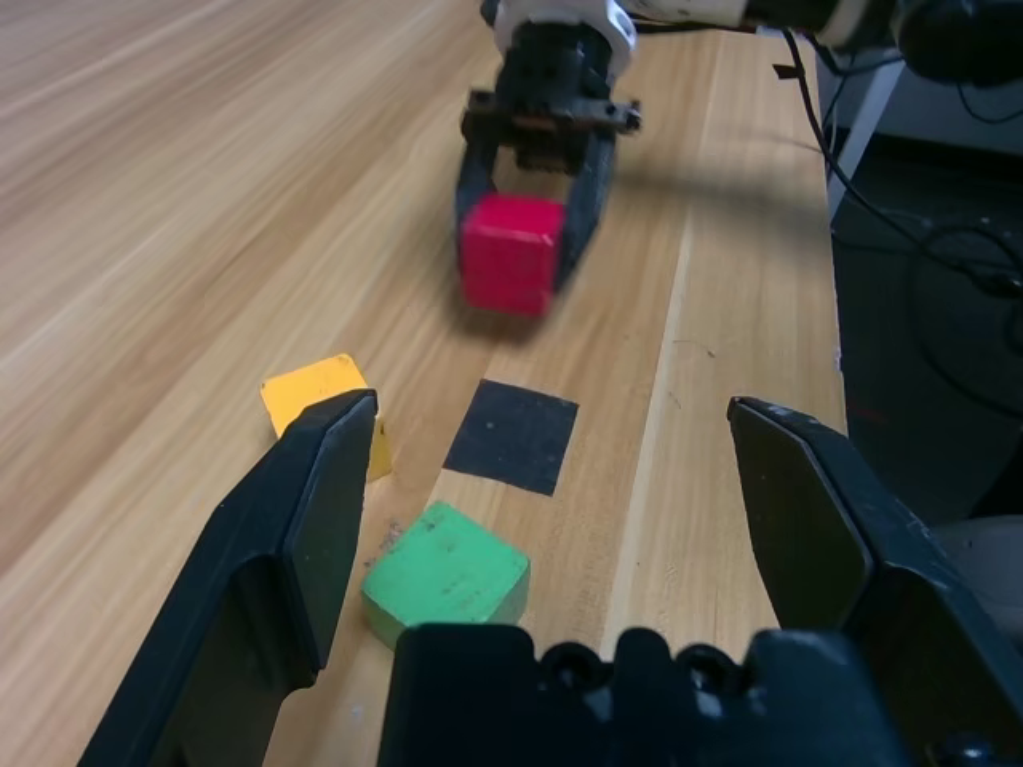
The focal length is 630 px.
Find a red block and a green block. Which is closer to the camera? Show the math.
Red block: pixel (509, 232), depth: about 27.9 cm
Green block: pixel (449, 571), depth: about 19.9 cm
Compare the depths: 19.9 < 27.9
Answer: green block
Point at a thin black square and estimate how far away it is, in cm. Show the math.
Pixel: (513, 435)
Opposite edges: (462, 422), (564, 449)
Size in pixels = sqrt((564 - 462)^2 + (449 - 422)^2) = 106 px
Actual size: about 4.8 cm
Depth = focal length * actual size / size in pixels = 630 * 4.8 / 106 = 28.5 cm
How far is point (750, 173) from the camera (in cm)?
45.6
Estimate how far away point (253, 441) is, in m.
0.28
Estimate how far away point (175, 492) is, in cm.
25.9
